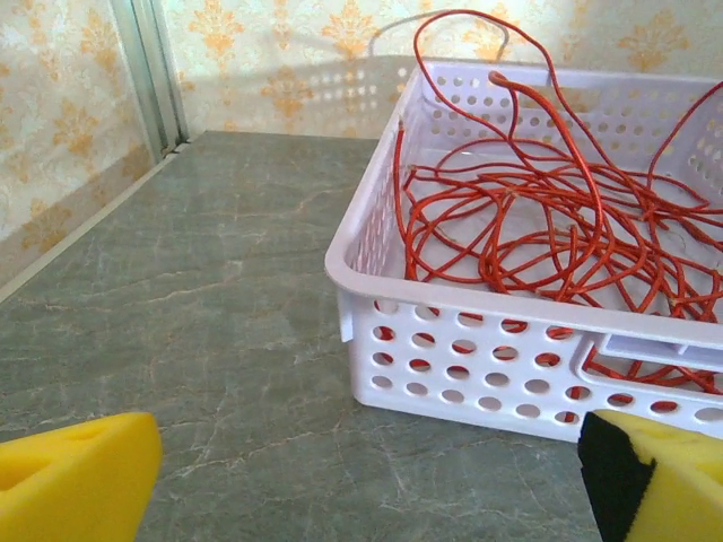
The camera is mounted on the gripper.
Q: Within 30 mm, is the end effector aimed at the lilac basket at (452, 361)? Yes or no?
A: no
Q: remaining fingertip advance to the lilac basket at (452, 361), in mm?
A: The lilac basket at (452, 361) is 66 mm ahead.
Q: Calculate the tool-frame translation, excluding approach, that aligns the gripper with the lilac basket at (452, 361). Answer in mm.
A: Go 34 mm right and 31 mm down.
